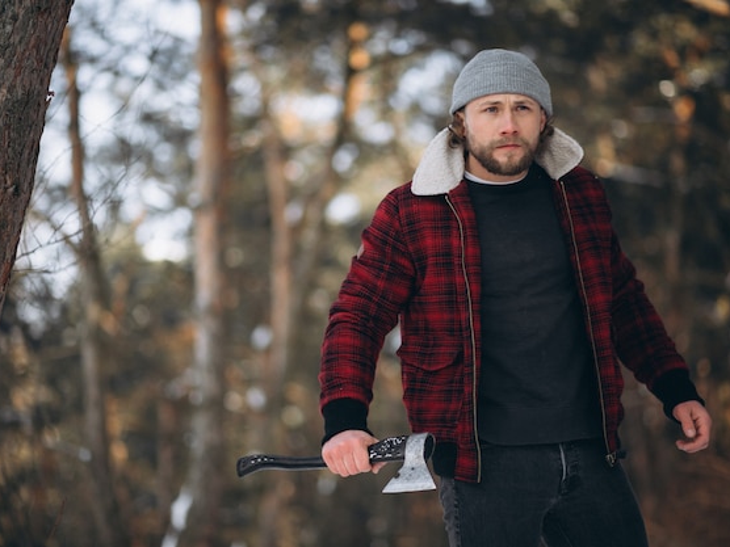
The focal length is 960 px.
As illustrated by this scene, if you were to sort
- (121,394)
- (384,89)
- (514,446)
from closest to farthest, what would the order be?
1. (514,446)
2. (384,89)
3. (121,394)

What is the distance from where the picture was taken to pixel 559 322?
2.72m

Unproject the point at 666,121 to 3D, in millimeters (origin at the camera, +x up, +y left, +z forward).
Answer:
(1651, -3265, 10433)

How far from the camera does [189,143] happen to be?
14.2m

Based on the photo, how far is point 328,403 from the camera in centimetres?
260

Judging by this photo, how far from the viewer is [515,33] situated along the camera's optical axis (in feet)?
32.7

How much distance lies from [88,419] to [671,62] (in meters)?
7.42

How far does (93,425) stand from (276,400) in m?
5.06

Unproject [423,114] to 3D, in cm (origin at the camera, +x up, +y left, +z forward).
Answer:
(220, -81, 1327)

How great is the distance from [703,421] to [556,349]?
54 cm

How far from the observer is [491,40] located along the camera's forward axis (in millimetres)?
10084

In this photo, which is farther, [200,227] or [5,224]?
[200,227]

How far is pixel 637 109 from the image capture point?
11268mm

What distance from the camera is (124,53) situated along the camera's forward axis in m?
6.34

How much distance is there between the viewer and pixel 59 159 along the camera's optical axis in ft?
11.7

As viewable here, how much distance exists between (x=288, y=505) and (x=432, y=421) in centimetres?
1643

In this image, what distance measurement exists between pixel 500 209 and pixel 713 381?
7418 mm

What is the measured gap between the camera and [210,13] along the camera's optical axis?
11.1 metres

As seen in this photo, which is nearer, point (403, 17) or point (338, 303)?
point (338, 303)

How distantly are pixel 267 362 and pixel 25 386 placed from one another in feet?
35.8

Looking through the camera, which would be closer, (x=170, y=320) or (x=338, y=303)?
(x=338, y=303)

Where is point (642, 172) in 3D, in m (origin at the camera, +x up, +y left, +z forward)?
(1.25, -3.44, 11.93)

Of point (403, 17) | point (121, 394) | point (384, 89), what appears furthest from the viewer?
point (121, 394)
